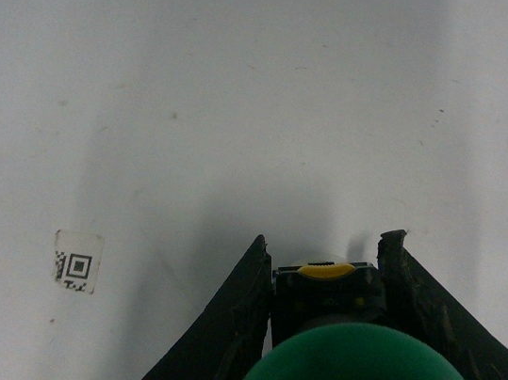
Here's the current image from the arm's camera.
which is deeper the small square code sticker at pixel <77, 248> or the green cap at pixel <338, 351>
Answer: the small square code sticker
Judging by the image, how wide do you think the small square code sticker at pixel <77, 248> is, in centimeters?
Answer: 1.5 centimeters
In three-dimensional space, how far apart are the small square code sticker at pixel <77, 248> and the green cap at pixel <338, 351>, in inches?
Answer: 4.0 inches
